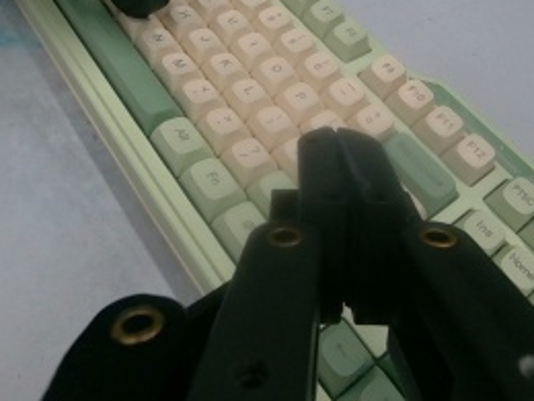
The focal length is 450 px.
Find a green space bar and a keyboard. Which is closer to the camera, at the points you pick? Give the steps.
Green space bar: at (146, 99), depth ≈ 18.6 cm
Keyboard: at (208, 81), depth ≈ 20.6 cm
Depths: 18.6 < 20.6
Answer: green space bar
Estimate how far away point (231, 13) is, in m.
0.226
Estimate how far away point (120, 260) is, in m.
0.173
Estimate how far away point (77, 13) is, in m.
0.210
